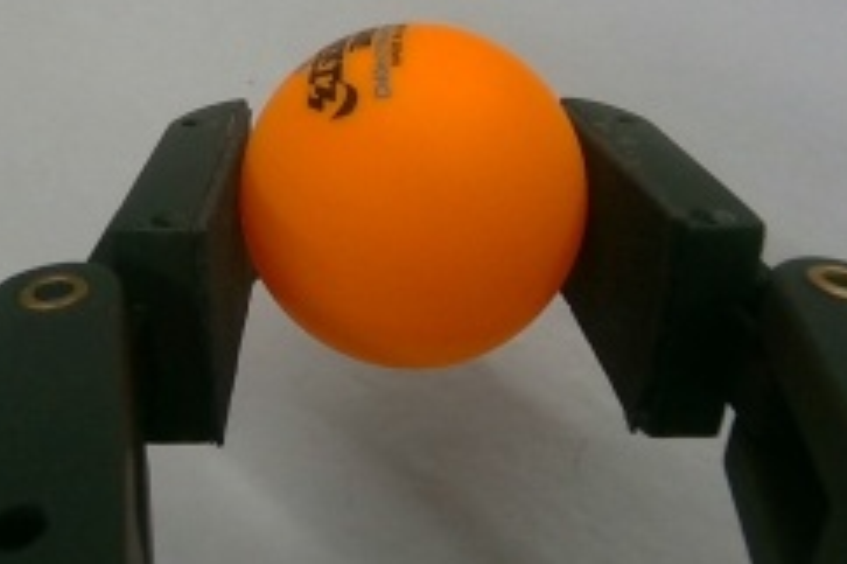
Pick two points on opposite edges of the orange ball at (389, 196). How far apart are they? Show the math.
True size ≈ 4.0 cm
Edges: (243, 196), (582, 196)
Size in the image = 582 - 243 = 339 px
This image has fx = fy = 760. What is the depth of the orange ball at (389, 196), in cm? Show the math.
Depth = focal length * true size / size in the image = 760 * 4.0 / 339 = 9.0 cm
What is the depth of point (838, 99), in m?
0.160
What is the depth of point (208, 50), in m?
0.180
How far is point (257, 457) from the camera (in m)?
0.132
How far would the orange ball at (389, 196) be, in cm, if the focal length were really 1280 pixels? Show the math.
Depth = focal length * true size / size in the image = 1280 * 4.0 / 339 = 15.1 cm
